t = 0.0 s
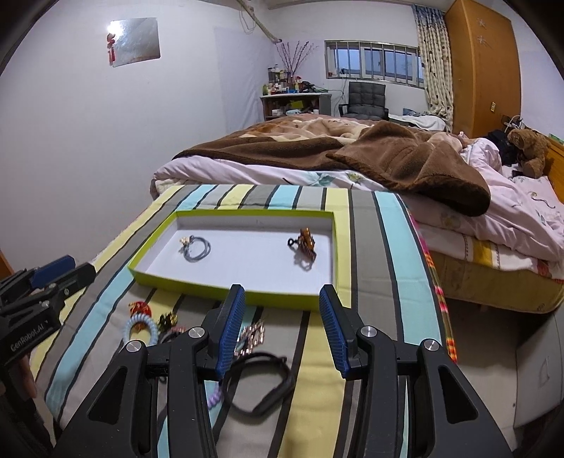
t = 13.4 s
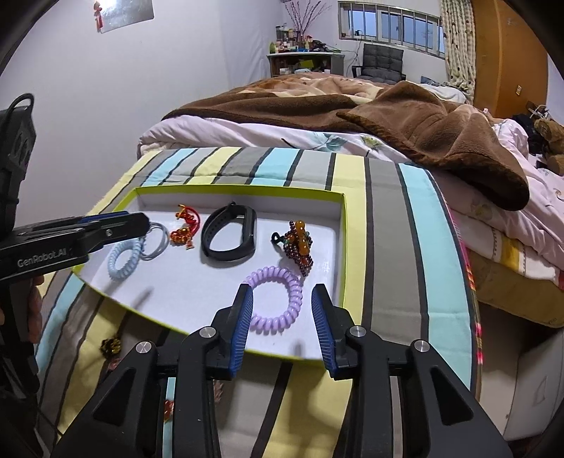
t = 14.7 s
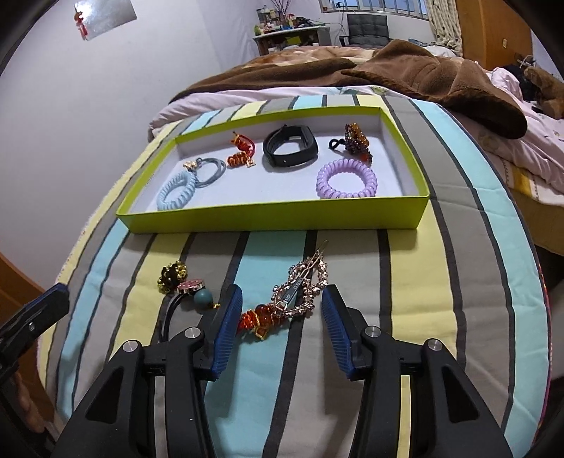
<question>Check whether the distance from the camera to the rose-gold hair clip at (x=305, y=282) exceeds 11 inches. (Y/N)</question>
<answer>N</answer>
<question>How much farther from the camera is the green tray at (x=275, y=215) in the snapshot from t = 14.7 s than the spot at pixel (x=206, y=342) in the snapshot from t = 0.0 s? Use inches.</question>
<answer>2.9</answer>
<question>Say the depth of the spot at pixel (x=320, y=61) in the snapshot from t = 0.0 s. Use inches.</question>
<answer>78.1</answer>
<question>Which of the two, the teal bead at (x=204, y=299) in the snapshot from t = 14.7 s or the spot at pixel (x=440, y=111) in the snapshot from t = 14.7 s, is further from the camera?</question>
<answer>spot at pixel (x=440, y=111) in the snapshot from t = 14.7 s</answer>
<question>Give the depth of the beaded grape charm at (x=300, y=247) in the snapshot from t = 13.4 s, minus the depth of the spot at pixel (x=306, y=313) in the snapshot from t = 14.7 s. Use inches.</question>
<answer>2.0</answer>
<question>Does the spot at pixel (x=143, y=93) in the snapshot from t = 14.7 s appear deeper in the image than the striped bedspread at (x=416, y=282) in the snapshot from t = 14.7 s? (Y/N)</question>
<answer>Y</answer>
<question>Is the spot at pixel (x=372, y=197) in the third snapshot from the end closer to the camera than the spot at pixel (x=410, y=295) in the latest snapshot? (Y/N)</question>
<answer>N</answer>
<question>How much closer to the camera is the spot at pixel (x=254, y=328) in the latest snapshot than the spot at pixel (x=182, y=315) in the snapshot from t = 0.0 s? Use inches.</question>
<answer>4.4</answer>
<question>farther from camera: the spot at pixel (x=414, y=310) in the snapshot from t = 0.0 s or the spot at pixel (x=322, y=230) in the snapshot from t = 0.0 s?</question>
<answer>spot at pixel (x=322, y=230) in the snapshot from t = 0.0 s</answer>
